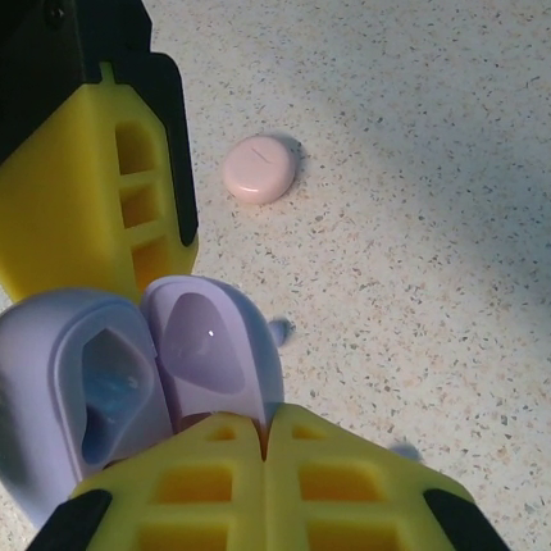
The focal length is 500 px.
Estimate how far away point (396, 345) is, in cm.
28.0
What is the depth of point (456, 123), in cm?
32.9
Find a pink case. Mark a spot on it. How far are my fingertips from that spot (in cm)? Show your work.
Where the fingertips would meet: at (265, 435), depth ≈ 9.3 cm
Pink case: at (263, 169), depth ≈ 32.6 cm
Ahead = object depth − fingertip depth = 32.6 − 9.3 = 23.3 cm
Right of the fingertips ≈ 0.2 cm
Down from the fingertips ≈ -8.6 cm
Total distance = √(ahead² + right² + down²) = √(23.3² + 0.2² + (-8.6)²) = 24.8 cm
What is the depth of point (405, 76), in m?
0.35
